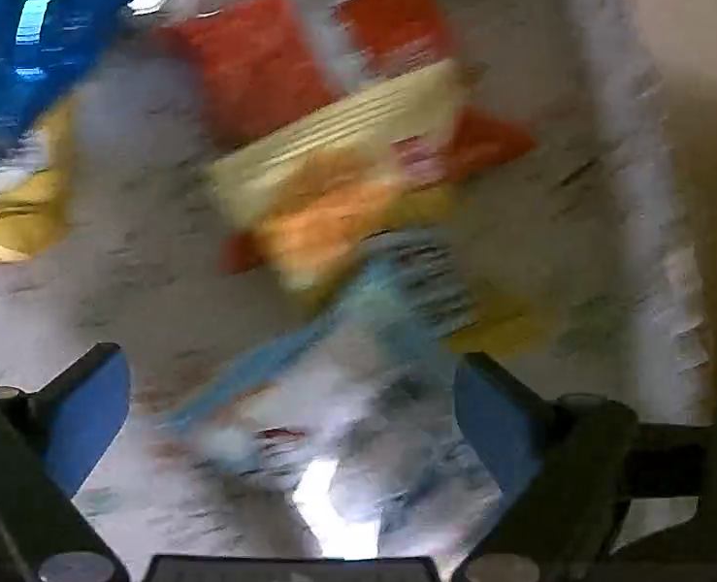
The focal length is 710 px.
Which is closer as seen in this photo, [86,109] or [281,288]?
[281,288]

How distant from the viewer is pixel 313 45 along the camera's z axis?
20.4 cm

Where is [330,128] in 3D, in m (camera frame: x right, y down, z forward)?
(-0.007, -0.042, 0.186)

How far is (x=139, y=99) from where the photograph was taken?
0.240 meters

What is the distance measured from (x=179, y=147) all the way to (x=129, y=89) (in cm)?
3.4

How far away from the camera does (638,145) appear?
15.2cm

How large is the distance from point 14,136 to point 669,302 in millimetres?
197

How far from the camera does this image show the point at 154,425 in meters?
0.206

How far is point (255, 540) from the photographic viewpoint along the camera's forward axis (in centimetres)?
19.4

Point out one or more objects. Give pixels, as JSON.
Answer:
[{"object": "light-blue packet", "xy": [361, 384]}]

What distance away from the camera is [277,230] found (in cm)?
18.4

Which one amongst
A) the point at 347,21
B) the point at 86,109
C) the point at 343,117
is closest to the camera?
the point at 343,117

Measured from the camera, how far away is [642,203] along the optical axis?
155 mm

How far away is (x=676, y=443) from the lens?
0.085 meters

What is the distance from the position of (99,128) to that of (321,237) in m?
0.107

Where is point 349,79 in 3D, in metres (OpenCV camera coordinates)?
(-0.002, -0.059, 0.195)

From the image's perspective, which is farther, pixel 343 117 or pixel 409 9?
pixel 409 9

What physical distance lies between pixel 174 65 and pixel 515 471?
0.648 feet
